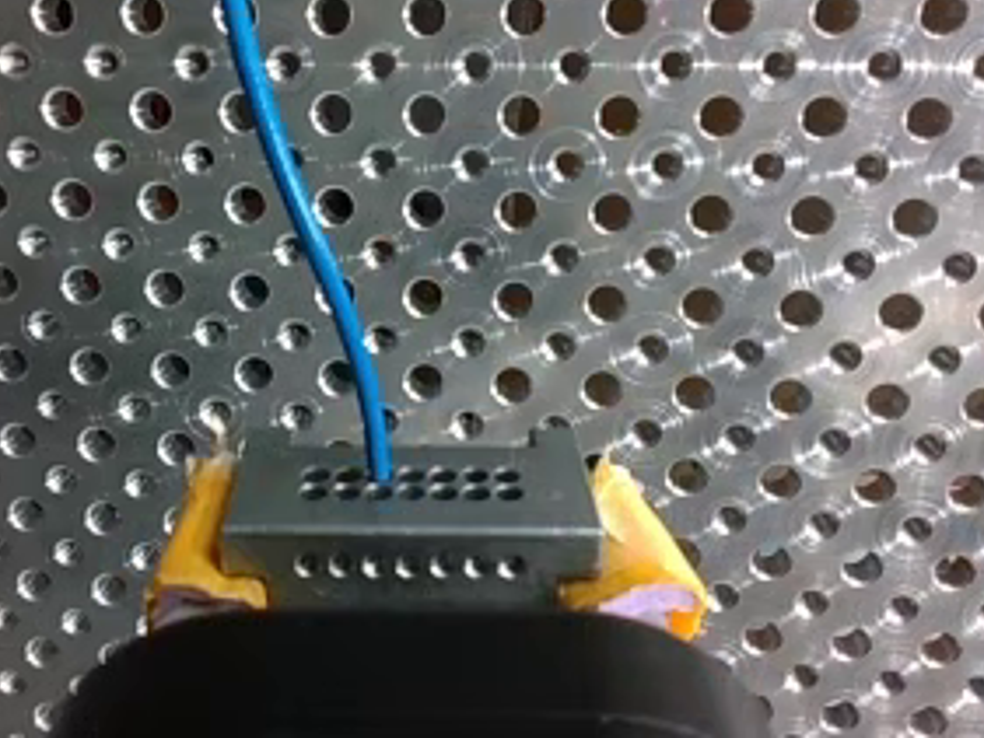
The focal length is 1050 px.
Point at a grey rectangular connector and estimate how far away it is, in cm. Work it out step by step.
Location: (467, 536)
Opposite edges: (225, 519), (597, 519)
Size in pixels = 597 - 225 = 372 px
Actual size: about 3.8 cm
Depth = focal length * actual size / size in pixels = 1050 * 3.8 / 372 = 10.7 cm
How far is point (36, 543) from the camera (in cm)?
26.9
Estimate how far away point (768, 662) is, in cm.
25.3
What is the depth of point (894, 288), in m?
0.222
